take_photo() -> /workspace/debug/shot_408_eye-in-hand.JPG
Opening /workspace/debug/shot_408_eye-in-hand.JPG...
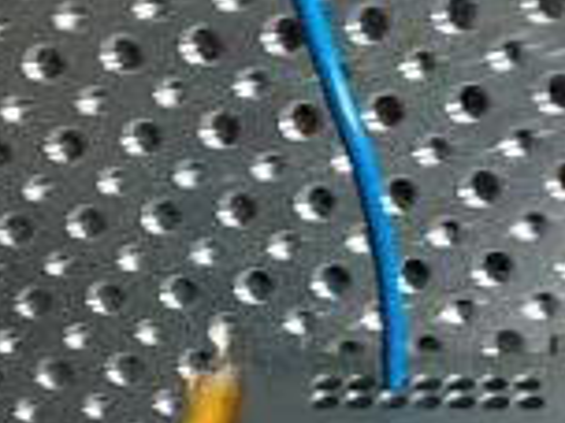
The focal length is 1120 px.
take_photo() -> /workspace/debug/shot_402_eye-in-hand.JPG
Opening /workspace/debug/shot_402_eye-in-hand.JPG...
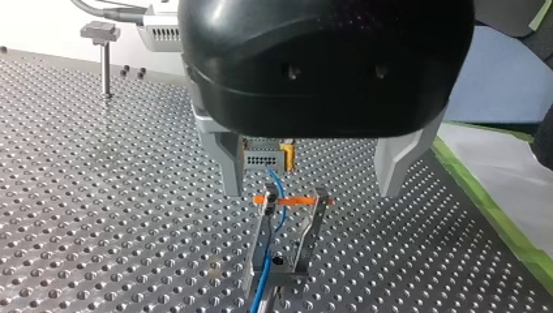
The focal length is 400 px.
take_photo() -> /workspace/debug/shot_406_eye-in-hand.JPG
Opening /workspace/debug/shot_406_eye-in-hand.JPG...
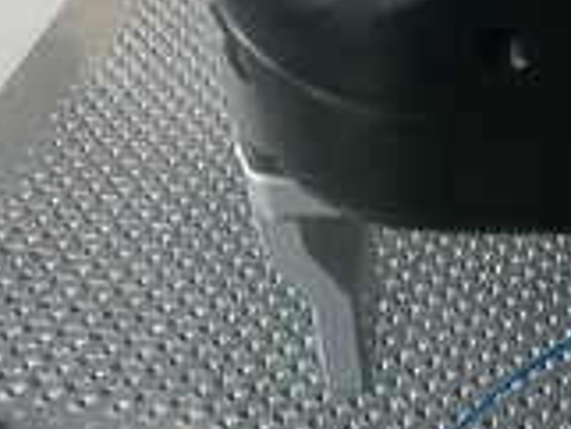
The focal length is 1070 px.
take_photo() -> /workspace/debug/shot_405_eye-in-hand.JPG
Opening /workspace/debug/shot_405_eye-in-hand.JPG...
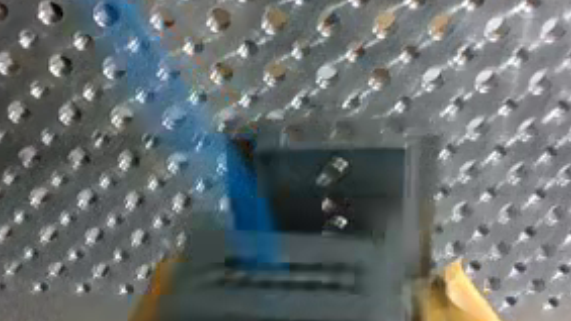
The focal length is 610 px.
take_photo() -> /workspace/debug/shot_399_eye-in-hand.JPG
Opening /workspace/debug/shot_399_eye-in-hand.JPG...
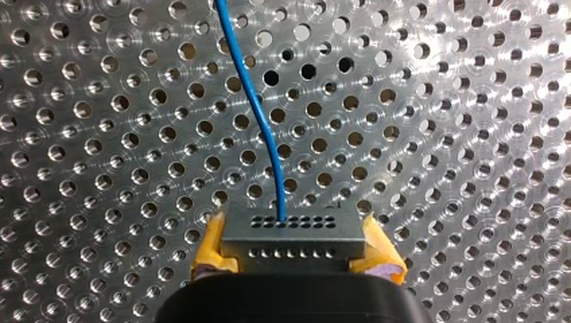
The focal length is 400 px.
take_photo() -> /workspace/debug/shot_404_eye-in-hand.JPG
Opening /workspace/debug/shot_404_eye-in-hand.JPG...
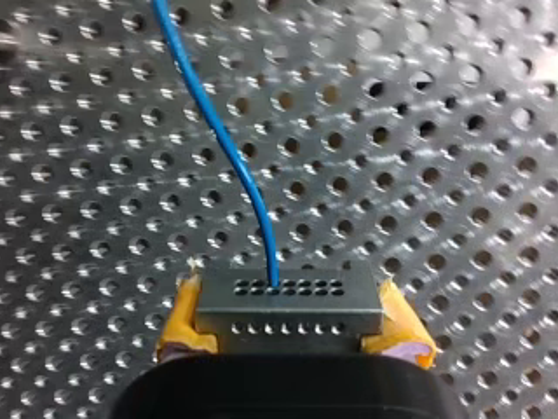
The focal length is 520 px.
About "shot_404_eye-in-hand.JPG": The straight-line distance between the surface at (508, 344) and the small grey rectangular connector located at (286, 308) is 16.7 centimeters.
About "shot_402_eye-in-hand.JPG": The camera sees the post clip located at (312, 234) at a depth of 19.2 centimeters.
